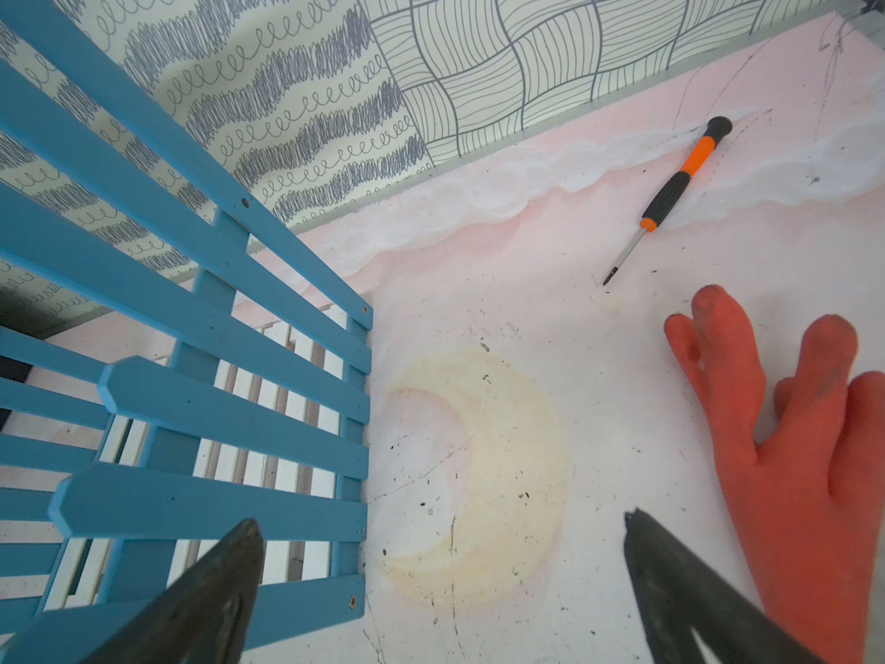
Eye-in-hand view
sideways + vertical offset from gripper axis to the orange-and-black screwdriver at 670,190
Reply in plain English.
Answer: Shift 6.3 inches to the right and 2.0 inches up.
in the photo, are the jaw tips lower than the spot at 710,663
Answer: No.
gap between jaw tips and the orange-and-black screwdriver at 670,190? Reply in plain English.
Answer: Distance is 10.5 inches.
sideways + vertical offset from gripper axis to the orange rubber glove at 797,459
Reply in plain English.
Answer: The sideways and vertical offset from the gripper's axis to the orange rubber glove at 797,459 is 6.0 inches to the right and 1.2 inches down.
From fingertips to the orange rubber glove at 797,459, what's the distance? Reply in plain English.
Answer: The orange rubber glove at 797,459 is 6.6 inches away.
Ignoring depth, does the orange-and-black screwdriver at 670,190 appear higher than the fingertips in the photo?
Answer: Yes.
